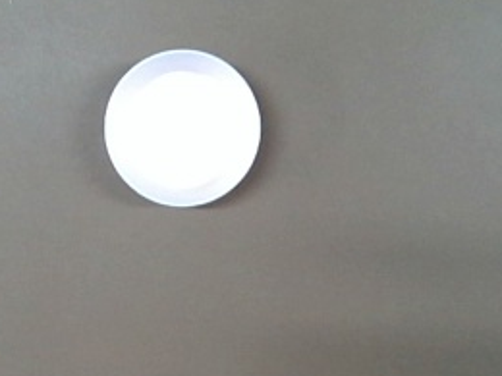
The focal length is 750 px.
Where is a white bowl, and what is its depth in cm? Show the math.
Position in the image: (182, 124)
Edge pixels: (105, 128), (259, 128)
Size in the image = 259 - 105 = 154 px
Actual size ≈ 12.2 cm
Distance = focal length · actual size / size in the image = 750 · 12.2 / 154 = 59.4 cm
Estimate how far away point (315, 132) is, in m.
0.613
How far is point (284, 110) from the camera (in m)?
0.611
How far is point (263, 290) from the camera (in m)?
0.633
